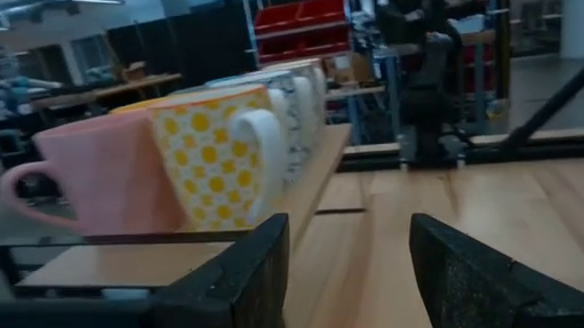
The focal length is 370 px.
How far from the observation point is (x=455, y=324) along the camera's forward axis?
0.251ft

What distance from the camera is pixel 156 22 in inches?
188.09

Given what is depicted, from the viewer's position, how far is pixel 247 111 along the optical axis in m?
0.241

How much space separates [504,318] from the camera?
59 millimetres

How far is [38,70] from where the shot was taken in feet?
15.835

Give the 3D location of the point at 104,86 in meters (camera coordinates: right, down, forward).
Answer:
(-1.880, -0.784, 3.893)

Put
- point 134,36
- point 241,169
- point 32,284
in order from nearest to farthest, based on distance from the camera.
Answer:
1. point 241,169
2. point 32,284
3. point 134,36

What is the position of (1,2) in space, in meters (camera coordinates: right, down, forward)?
(-3.453, -1.926, 4.722)

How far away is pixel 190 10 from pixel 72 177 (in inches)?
199.02

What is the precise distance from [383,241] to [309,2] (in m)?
3.929

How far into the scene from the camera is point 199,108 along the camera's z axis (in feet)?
0.773

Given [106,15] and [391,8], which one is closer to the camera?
[391,8]

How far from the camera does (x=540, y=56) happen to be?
14.235 feet

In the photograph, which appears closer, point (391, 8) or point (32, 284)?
point (32, 284)

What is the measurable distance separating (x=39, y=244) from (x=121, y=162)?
0.076 meters

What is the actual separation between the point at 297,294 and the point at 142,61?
489.9 cm

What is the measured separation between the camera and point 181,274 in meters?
0.256

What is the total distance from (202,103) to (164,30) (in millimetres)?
5061

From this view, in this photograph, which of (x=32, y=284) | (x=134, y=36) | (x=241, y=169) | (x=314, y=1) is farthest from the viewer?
(x=134, y=36)

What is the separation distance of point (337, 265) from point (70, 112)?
3889 millimetres

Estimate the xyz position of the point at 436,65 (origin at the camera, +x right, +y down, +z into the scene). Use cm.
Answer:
(26.7, -18.2, 66.6)

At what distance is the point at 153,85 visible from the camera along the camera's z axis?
4304mm

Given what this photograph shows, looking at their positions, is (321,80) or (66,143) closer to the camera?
(66,143)
